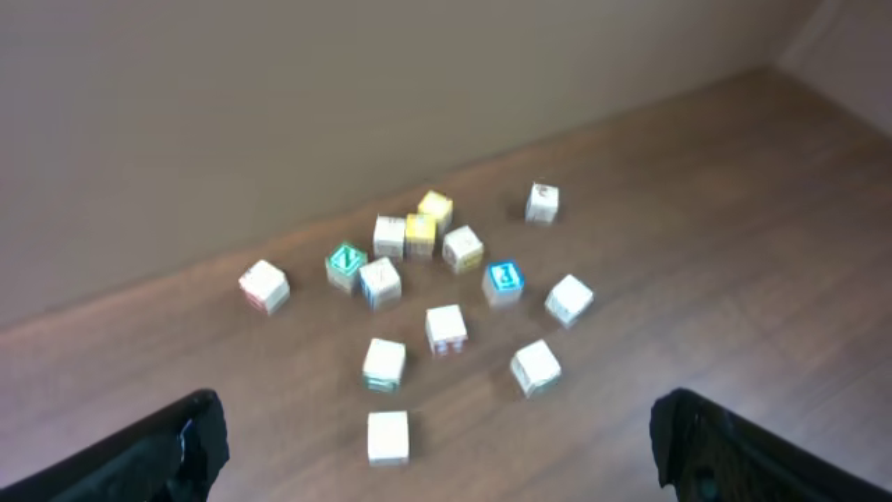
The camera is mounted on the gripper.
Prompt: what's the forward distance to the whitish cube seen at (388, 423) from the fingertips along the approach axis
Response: 7.3 in

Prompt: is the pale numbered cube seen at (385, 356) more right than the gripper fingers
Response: no

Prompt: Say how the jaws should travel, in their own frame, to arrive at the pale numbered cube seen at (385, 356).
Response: 2.0 in to the left; 6.9 in down; 9.2 in forward

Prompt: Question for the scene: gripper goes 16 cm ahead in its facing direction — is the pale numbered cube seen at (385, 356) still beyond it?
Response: yes

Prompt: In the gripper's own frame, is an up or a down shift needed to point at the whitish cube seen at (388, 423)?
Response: down

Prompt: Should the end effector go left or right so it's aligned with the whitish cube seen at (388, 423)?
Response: left

